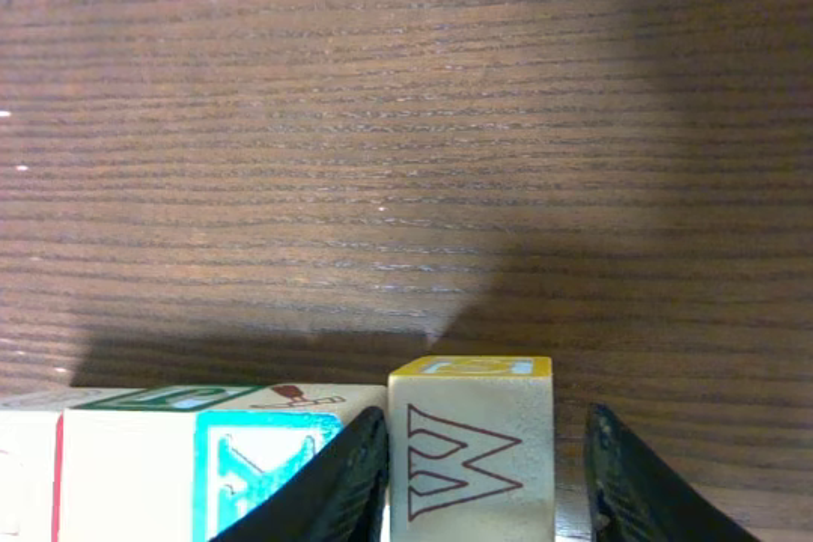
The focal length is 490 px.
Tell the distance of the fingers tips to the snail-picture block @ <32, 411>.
About 3.5 in from the snail-picture block @ <32, 411>.

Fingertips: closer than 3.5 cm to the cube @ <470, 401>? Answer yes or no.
yes

